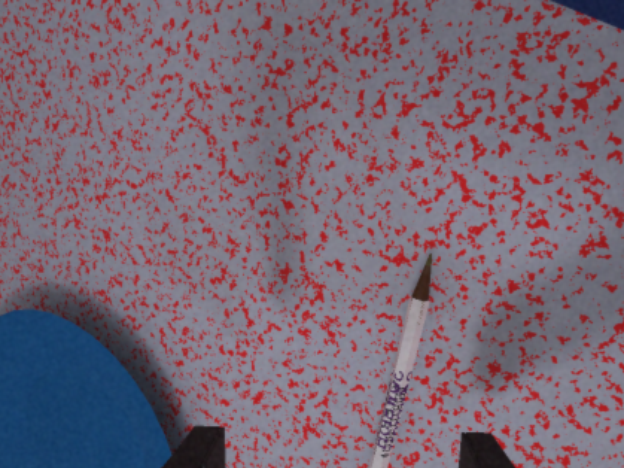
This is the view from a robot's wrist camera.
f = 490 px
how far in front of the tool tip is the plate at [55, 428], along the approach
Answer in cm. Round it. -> Approximately 15cm
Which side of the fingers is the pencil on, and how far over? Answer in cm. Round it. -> Right 2cm
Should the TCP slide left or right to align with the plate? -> Left
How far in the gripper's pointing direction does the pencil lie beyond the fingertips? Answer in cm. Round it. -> Approximately 4cm
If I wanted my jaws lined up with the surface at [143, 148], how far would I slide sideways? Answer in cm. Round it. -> Left 10cm
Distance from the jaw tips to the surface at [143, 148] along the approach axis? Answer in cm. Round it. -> Approximately 11cm
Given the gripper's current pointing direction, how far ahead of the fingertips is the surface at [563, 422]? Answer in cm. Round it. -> Approximately 2cm
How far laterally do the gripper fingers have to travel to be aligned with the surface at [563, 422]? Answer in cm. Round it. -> Right 9cm
